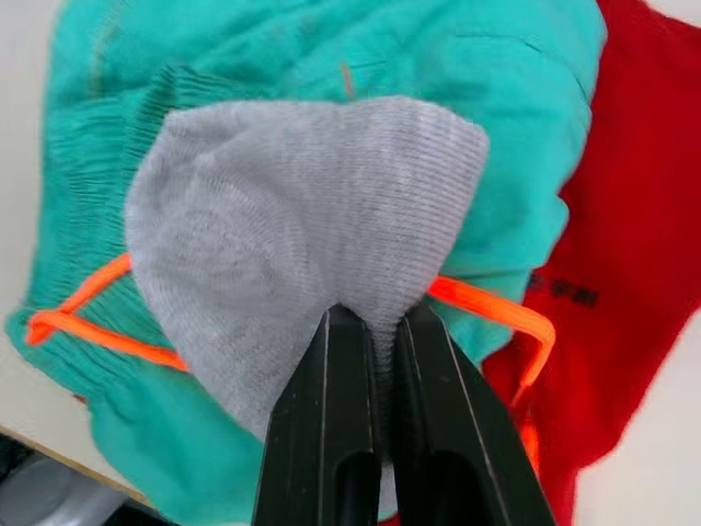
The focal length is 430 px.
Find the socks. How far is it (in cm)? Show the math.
Position in the image: (296, 240)
Edges: (202, 385), (350, 103)
Size in pixels = √((350 - 202)² + (385 - 103)²) = 318 px
Physical size ≈ 7.5 cm
Distance from the camera = focal length · physical size / size in pixels = 430 · 7.5 / 318 = 10.1 cm
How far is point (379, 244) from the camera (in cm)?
7.6
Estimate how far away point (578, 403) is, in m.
0.144
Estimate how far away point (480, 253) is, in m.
0.097
